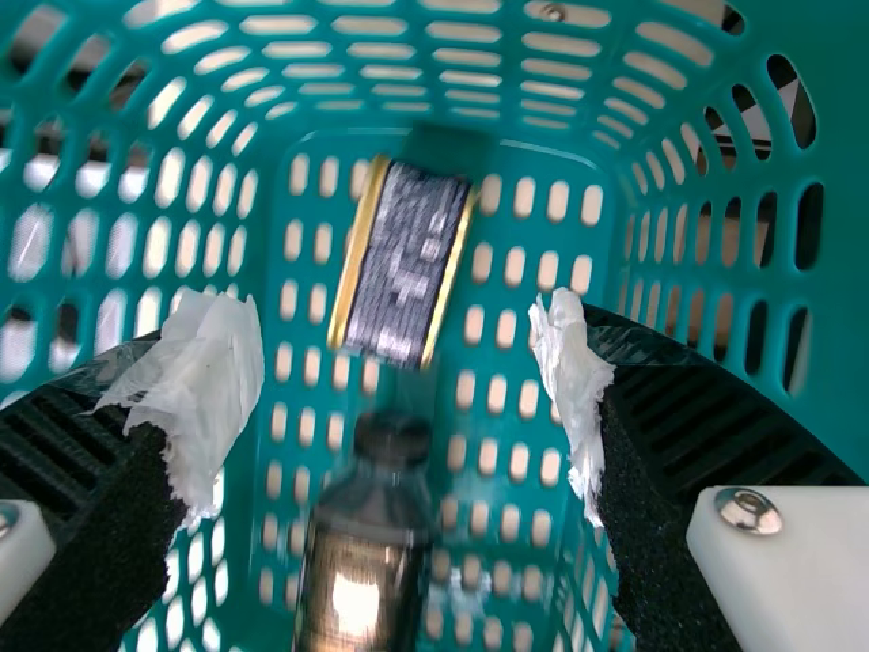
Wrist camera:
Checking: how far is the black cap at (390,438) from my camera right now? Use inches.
That's 10.2 inches.
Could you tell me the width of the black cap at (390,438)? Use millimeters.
I'd estimate 27 millimeters.
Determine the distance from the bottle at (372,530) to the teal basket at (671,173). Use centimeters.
~20.5 centimeters
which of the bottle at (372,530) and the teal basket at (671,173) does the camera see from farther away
The bottle is the farther one.
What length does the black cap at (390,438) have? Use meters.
About 0.038 meters, I think.
